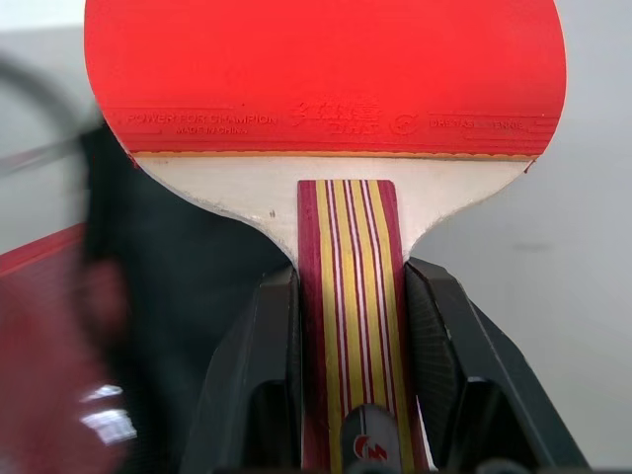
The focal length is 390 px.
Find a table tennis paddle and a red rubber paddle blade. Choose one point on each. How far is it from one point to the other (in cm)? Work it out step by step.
Table tennis paddle: at (365, 101), depth: about 10.1 cm
Red rubber paddle blade: at (420, 78), depth: about 10.2 cm
Offset in the image plane: about 1.6 cm
Depth offset = 10.2 - 10.1 = 0.1 cm
Straight-line distance = sqrt(offset in the image plane^2 + depth offset^2) = sqrt(1.6^2 + 0.1^2) = 1.6 cm
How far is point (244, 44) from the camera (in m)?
0.097
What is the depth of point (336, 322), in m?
0.081
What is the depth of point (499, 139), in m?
0.107
